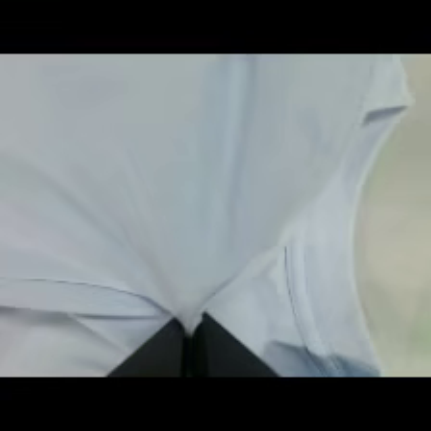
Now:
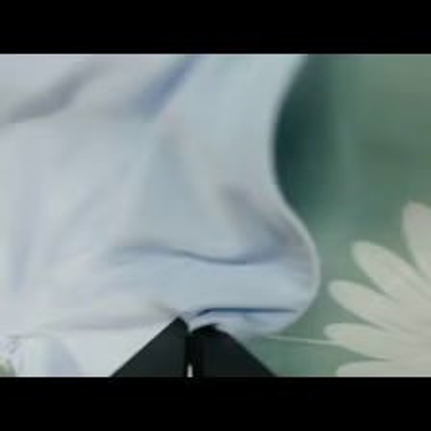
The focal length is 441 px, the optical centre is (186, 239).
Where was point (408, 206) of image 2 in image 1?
out of view
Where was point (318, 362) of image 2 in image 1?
out of view
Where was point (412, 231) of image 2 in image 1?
out of view
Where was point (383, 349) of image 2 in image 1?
out of view
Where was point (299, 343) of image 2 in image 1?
out of view
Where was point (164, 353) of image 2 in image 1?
on the gripper
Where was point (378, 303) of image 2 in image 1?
out of view
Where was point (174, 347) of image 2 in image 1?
on the gripper
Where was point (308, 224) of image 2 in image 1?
out of view
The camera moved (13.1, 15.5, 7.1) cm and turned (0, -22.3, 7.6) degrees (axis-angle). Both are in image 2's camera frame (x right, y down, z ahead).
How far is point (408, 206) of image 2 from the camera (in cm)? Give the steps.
Match in image 1: out of view, so can't triangulate
Depth: about 14.4 cm
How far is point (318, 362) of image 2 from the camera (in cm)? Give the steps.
Match in image 1: out of view, so can't triangulate
Depth: about 19.3 cm
